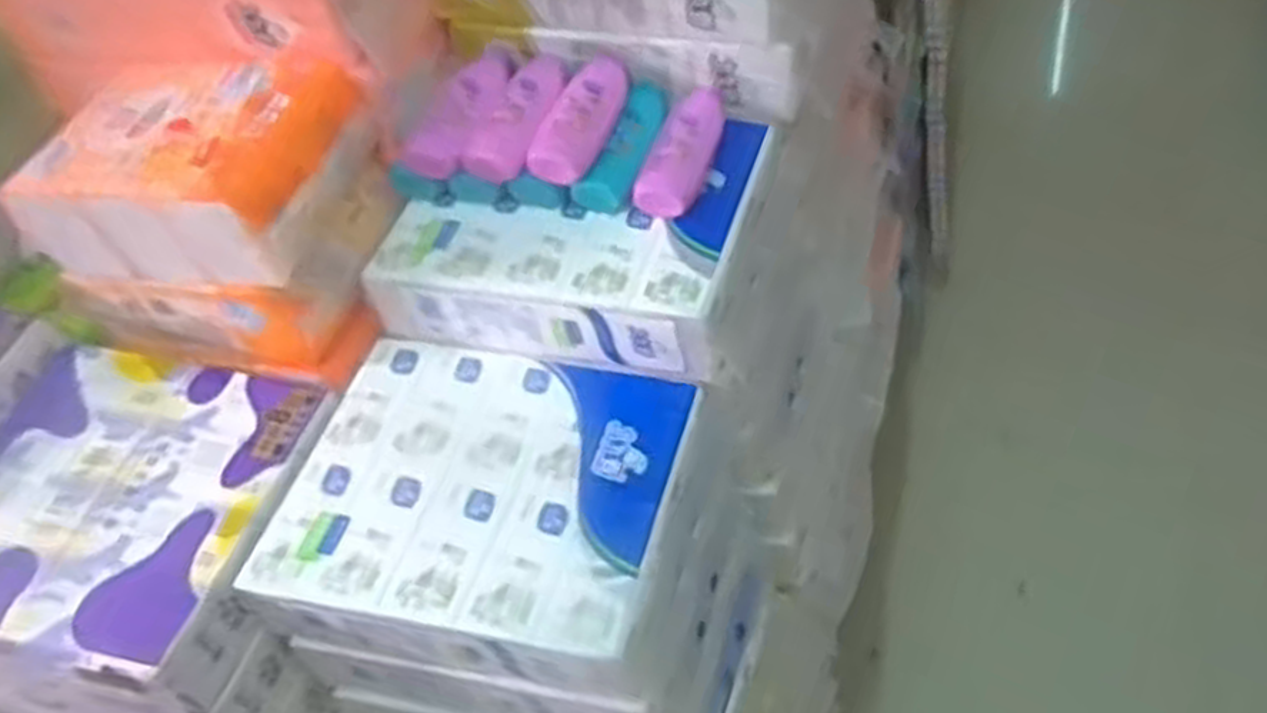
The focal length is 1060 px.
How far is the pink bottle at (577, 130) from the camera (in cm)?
100.7
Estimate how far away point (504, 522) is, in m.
0.889
